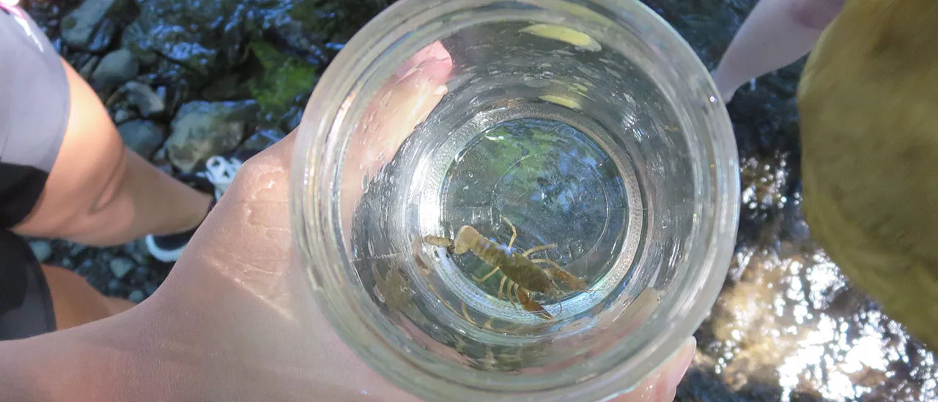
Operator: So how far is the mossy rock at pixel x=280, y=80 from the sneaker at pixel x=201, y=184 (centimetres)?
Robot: 21.6 centimetres
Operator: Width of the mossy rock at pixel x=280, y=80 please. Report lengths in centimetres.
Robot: 11.5 centimetres
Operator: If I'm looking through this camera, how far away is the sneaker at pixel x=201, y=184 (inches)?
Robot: 43.5 inches
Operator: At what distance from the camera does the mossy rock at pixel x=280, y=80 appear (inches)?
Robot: 42.2 inches
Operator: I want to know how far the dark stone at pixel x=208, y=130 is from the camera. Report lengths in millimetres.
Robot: 1086 millimetres
